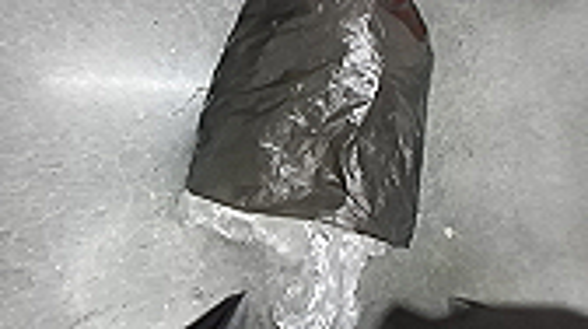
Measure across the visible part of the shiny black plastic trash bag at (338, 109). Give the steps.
Real size ≈ 25.0 cm
Edge pixels: (210, 84), (423, 127)
Size in pixels = √((423 - 210)² + (127 - 84)²) = 217 px
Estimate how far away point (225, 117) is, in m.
0.349
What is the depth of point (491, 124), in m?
0.742
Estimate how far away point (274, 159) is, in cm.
31.3
